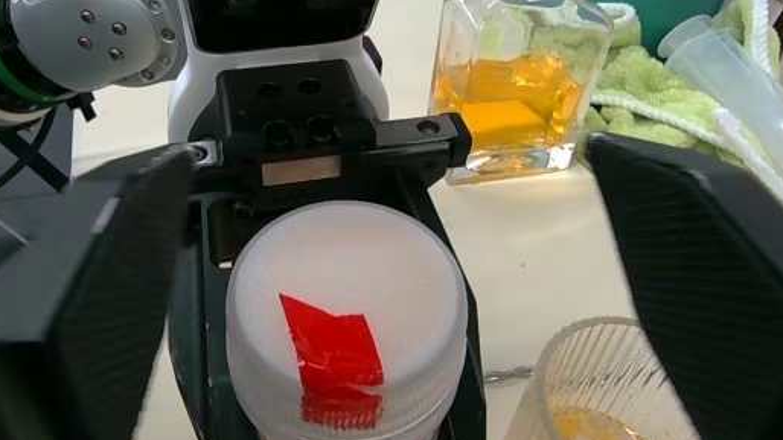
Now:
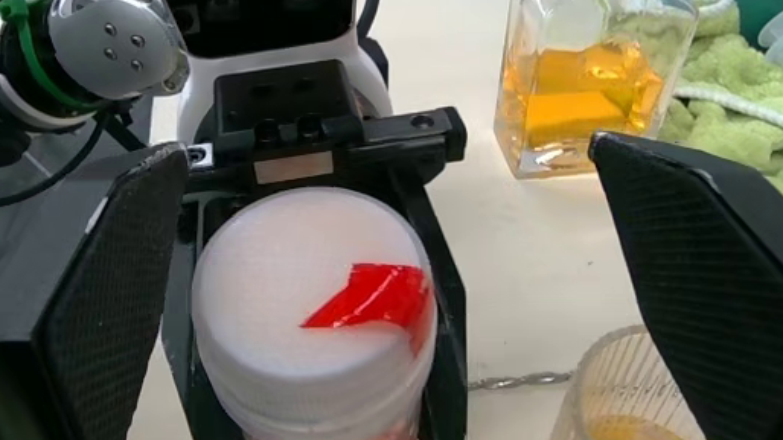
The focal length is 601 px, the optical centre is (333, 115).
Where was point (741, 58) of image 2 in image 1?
[644, 68]
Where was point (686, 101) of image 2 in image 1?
[598, 107]
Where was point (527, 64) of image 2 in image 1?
[460, 74]
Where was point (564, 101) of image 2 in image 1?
[494, 109]
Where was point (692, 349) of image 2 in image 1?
on the gripper
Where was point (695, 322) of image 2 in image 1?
on the gripper
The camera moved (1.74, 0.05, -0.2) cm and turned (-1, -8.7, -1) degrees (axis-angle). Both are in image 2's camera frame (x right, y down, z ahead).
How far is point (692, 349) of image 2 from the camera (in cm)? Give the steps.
Match in image 1: it moves with the camera, so can't triangulate
Depth by eye ~ 7.5 cm
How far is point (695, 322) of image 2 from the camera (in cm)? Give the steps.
Match in image 1: it moves with the camera, so can't triangulate
Depth by eye ~ 7.4 cm
